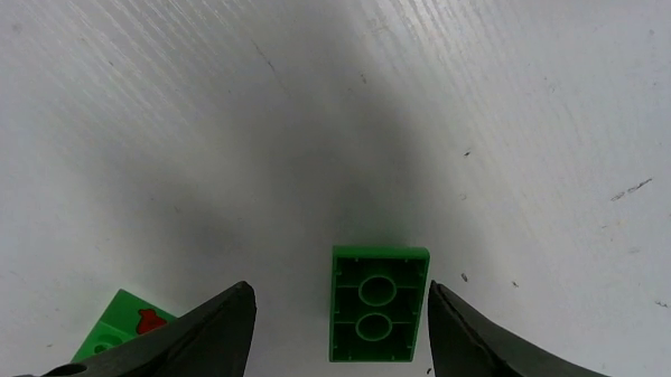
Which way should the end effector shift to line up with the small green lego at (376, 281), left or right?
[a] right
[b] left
a

